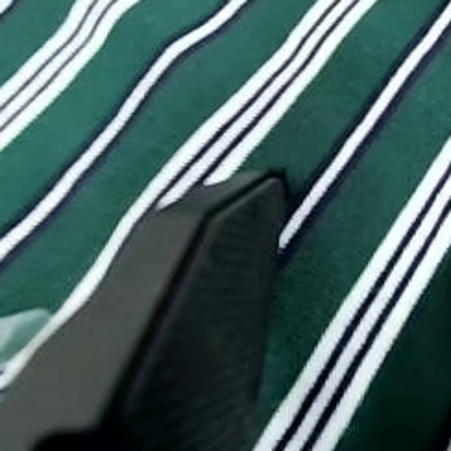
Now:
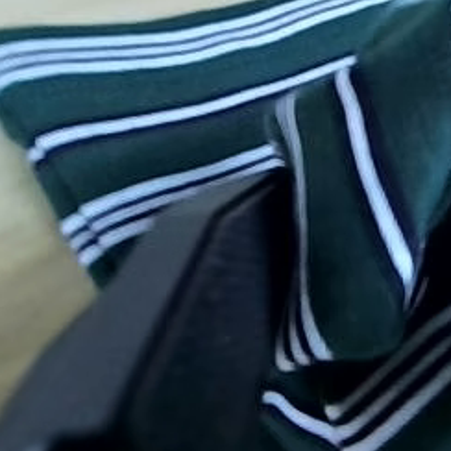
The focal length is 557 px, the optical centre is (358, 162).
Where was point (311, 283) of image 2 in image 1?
moved
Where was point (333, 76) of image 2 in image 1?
moved
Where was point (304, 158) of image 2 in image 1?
moved
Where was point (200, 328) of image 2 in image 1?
on the gripper
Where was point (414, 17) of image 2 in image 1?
moved
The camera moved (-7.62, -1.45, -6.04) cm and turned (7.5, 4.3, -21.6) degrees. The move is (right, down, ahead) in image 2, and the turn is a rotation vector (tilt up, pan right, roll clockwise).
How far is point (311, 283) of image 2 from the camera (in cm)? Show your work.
Match in image 1: it moved, so can't triangulate
Depth ≈ 8.5 cm
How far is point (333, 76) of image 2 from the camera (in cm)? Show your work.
Match in image 1: it moved, so can't triangulate
Depth ≈ 8.0 cm
